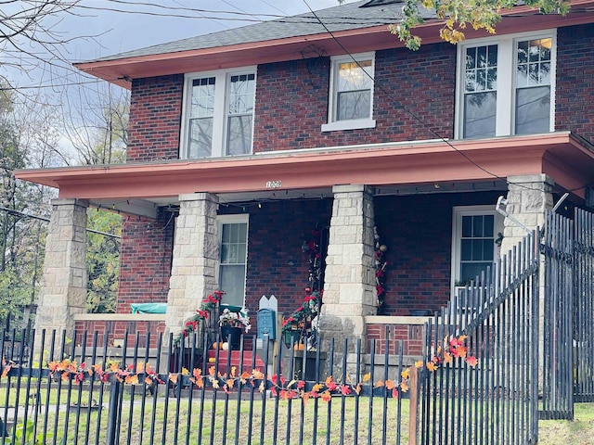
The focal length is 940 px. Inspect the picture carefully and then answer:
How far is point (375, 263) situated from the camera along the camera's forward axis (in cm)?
1677

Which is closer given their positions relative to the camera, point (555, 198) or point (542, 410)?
point (542, 410)

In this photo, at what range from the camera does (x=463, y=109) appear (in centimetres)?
1730

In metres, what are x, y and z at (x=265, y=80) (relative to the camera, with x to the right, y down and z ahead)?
(-0.63, -2.90, 19.20)

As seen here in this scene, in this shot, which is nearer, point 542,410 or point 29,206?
point 542,410

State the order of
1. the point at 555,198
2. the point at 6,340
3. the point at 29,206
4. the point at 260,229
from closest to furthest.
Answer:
the point at 6,340, the point at 555,198, the point at 260,229, the point at 29,206

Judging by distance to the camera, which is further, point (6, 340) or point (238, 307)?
point (238, 307)

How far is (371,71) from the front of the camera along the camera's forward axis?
18.3 m

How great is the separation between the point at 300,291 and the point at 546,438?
33.4 ft

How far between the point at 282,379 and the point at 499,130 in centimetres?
1081

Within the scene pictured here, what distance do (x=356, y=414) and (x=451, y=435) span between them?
74cm

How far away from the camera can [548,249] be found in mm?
9211

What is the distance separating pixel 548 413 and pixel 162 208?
42.4 feet

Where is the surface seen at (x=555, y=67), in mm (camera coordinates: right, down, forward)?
(4536, -2728, 16562)

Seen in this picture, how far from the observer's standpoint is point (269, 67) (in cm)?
1920

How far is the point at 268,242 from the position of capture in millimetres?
19578

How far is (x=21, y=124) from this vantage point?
123 ft

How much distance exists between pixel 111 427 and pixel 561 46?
39.3ft

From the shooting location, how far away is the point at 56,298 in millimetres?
18344

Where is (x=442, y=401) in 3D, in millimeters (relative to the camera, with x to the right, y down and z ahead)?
(1038, 1283, 6742)

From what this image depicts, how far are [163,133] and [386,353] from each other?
47.5 ft

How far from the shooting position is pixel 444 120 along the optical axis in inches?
680

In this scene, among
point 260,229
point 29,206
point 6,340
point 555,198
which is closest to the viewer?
point 6,340
